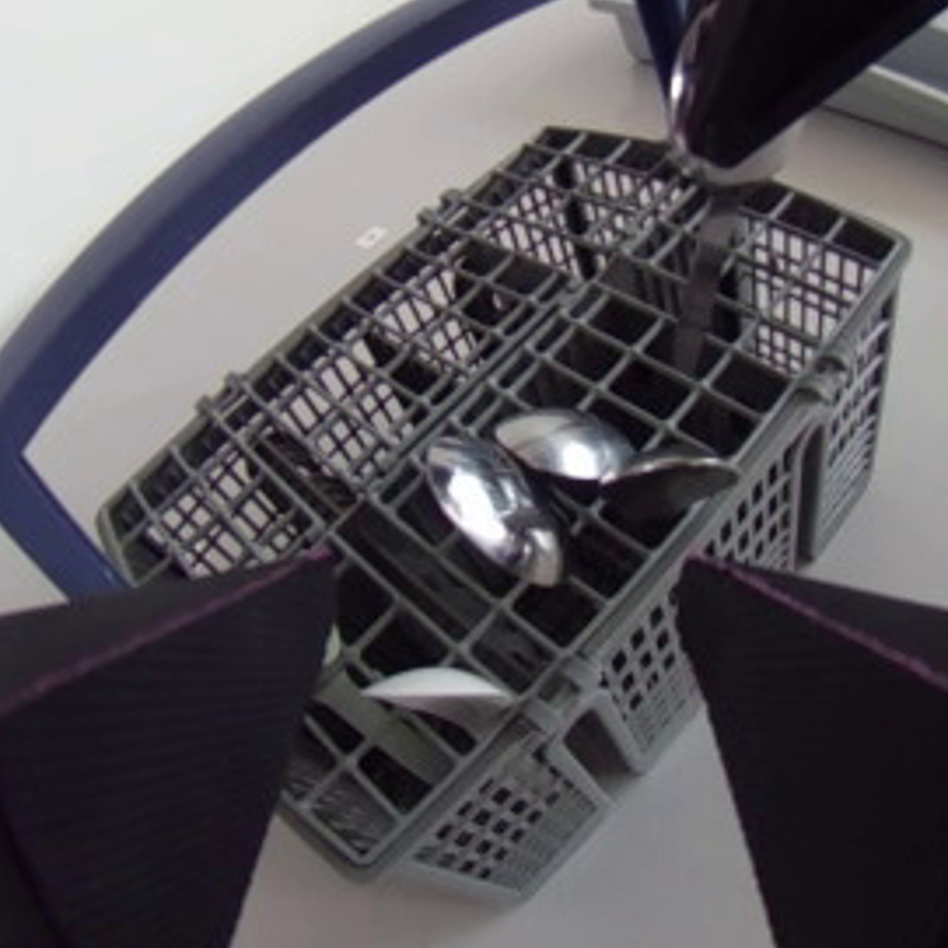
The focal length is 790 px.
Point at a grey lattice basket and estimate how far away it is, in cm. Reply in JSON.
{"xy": [508, 316], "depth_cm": 23.1}
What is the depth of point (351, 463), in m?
0.207
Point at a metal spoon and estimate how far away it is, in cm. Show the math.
Pixel: (477, 480)
Opposite edges: (432, 441), (563, 572)
Apparent size = sqrt((563 - 432)**2 + (572 - 441)**2) = 185 px
Physical size ~ 3.7 cm
Distance = focal length * physical size / apparent size = 790 * 3.7 / 185 = 15.8 cm
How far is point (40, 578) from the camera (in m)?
0.376
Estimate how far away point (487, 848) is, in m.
0.177
